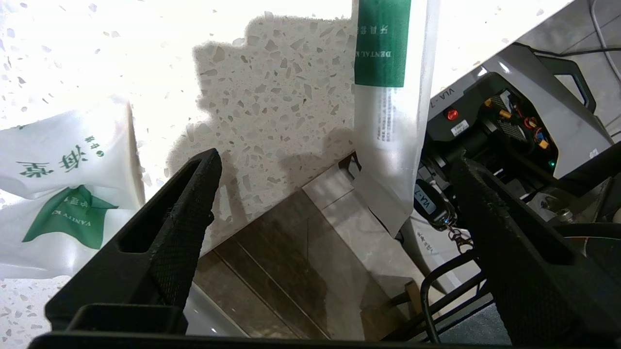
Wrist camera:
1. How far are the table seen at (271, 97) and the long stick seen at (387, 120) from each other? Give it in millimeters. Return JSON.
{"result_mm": 48}
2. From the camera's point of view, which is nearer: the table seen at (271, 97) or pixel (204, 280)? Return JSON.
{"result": "table seen at (271, 97)"}
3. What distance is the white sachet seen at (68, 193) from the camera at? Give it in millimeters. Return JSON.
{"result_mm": 112}
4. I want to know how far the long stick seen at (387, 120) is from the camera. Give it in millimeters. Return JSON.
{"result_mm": 114}
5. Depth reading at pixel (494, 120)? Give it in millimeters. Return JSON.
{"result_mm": 840}
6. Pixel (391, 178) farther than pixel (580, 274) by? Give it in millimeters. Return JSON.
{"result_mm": 44}
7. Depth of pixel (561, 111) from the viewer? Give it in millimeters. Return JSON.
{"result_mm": 770}
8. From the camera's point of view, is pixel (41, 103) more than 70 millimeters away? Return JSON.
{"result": true}
